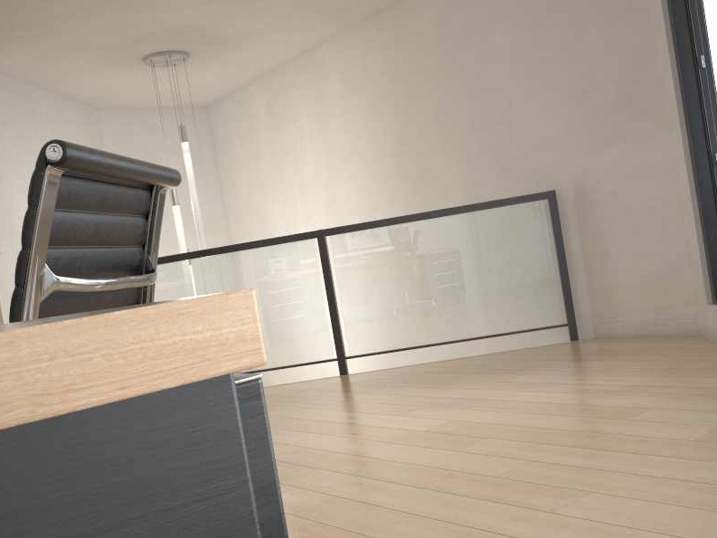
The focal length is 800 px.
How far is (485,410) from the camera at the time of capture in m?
3.57

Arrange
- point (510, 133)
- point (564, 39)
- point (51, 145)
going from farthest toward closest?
point (510, 133), point (564, 39), point (51, 145)

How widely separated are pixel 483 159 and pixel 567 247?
95 centimetres

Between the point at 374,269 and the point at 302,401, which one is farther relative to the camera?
the point at 374,269

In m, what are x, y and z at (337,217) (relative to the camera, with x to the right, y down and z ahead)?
(-0.19, -0.47, 7.30)

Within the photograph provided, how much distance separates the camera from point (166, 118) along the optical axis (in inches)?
340

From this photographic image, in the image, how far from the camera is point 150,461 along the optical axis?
0.38 meters

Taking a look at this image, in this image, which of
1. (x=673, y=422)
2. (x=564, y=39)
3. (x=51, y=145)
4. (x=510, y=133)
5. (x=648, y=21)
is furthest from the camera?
(x=510, y=133)

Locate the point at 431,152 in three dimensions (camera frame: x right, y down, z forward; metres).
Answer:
(0.57, -0.90, 6.21)

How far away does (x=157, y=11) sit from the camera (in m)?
5.67

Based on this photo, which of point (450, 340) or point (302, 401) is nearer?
point (302, 401)

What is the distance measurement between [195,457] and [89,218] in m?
1.01

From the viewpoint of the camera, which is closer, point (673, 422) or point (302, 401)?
point (673, 422)

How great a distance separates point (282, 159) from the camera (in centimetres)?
789

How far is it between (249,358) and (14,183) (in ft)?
21.7

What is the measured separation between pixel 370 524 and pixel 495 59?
4062 millimetres

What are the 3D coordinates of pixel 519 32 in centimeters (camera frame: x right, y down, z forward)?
(108, -159, 539)

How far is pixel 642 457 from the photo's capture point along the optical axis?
2.49m

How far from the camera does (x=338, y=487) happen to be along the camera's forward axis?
273cm

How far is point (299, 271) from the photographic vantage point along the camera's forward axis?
5497 mm

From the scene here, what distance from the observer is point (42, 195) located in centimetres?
114

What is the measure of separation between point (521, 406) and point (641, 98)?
2.24 metres

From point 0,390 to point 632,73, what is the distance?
16.1 feet
